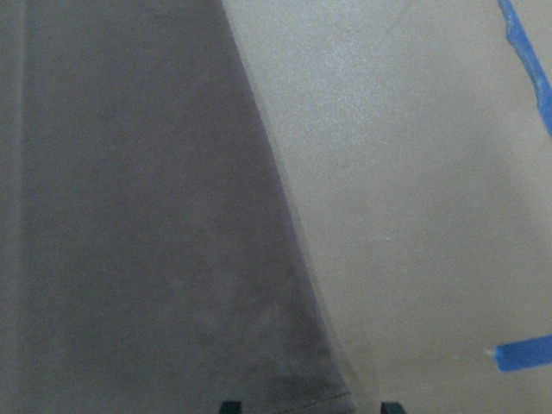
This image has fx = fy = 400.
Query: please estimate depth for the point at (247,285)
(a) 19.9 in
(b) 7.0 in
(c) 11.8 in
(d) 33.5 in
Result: (b) 7.0 in
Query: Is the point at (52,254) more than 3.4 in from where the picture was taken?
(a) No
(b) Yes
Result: (b) Yes
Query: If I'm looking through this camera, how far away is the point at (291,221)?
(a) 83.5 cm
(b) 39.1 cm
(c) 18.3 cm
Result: (c) 18.3 cm
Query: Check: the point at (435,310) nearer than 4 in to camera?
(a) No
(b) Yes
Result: (a) No
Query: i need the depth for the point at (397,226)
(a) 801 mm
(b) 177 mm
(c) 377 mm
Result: (b) 177 mm
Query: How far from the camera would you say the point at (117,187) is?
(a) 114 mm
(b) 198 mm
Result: (b) 198 mm
